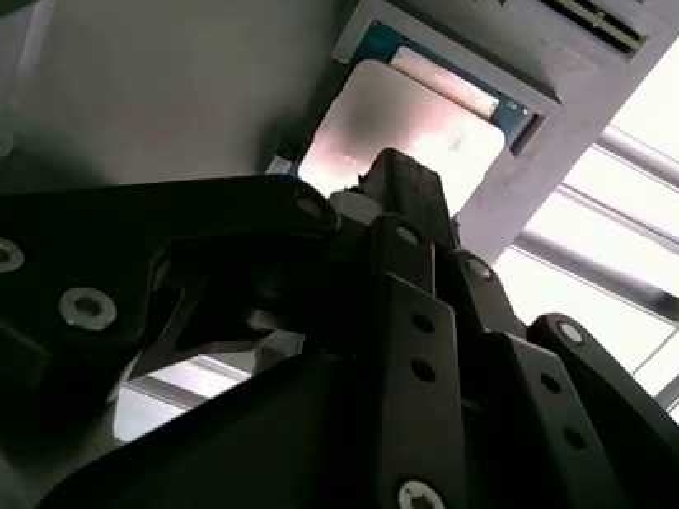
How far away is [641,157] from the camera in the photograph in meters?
0.18

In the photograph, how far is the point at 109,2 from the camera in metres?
0.16

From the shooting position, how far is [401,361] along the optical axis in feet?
0.28

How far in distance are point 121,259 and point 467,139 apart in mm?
101

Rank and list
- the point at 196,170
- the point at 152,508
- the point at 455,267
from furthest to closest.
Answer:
the point at 196,170 → the point at 455,267 → the point at 152,508

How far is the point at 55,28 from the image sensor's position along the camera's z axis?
0.547ft

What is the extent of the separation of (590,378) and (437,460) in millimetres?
51

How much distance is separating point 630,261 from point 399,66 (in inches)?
4.11

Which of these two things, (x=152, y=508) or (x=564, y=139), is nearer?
(x=152, y=508)

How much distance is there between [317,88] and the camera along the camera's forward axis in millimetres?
172

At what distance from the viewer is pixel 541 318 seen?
0.405 feet

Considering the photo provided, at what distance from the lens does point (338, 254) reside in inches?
4.55

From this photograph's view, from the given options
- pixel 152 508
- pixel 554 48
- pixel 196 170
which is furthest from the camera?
pixel 196 170

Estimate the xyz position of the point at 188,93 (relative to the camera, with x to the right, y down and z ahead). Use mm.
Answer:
(-40, -43, 175)

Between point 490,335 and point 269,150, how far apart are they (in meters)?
0.10

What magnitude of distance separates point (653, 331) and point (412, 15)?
0.14 m

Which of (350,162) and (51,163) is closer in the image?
(350,162)

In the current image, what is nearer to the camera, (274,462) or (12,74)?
(274,462)

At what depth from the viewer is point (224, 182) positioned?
4.42 inches

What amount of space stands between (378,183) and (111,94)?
0.08 metres

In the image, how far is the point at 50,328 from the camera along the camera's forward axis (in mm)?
71

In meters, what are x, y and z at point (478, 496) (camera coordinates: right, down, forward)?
(0.017, 0.030, 0.080)

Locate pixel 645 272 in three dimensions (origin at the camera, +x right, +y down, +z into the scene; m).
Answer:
(0.098, 0.006, 0.207)
